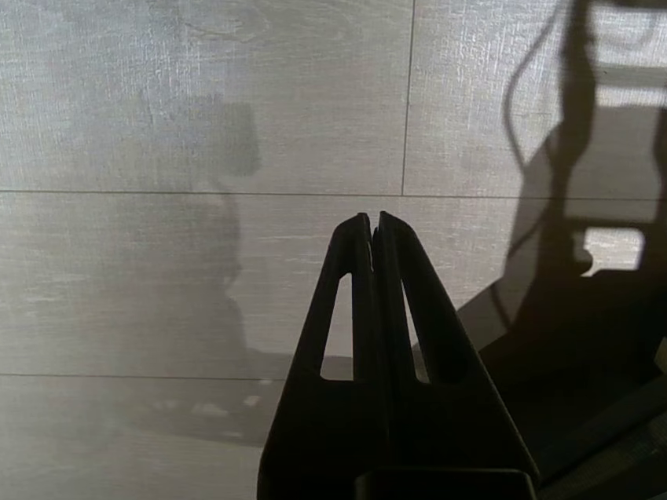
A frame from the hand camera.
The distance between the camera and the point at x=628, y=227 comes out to 46.3cm.
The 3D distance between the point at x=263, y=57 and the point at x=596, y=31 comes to 26.4cm.
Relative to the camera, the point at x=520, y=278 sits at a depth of 48.1cm.
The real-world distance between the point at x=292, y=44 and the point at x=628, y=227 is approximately 33.5cm.
